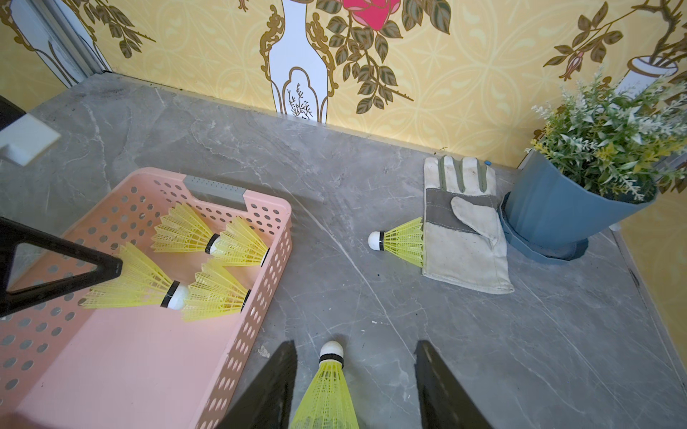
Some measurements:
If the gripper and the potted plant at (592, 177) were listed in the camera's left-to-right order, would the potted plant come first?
no
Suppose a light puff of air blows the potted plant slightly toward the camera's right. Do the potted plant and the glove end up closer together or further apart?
further apart
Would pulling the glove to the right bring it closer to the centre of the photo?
no
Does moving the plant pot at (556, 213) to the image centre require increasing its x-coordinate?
no
